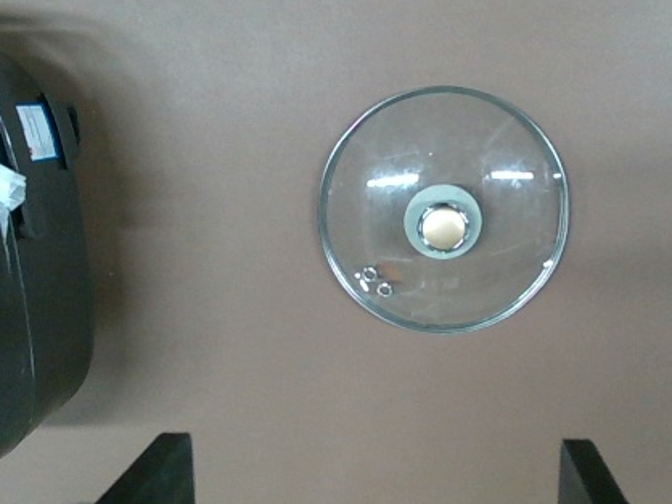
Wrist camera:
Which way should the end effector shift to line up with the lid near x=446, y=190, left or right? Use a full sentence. To grasp the lid near x=446, y=190, the jaws have to slide right.
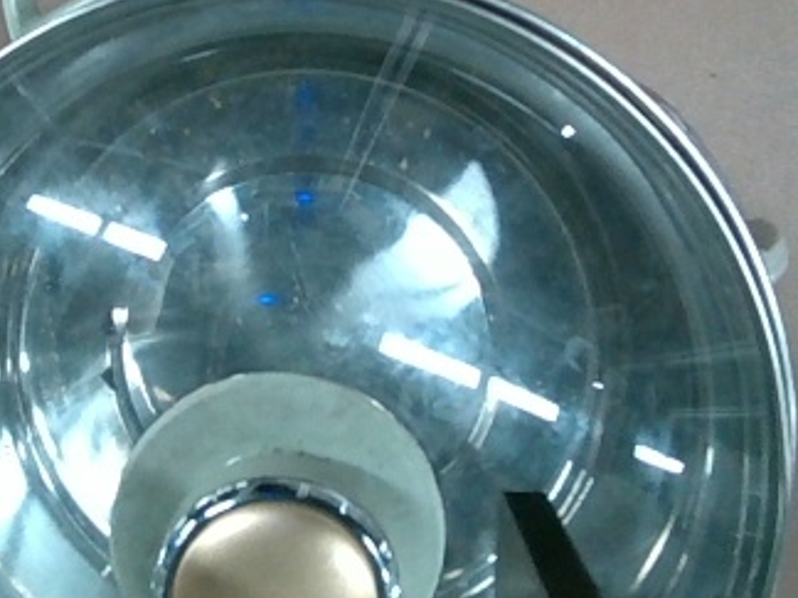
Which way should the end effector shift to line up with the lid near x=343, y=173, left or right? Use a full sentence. To grasp the lid, the jaws have to slide right.
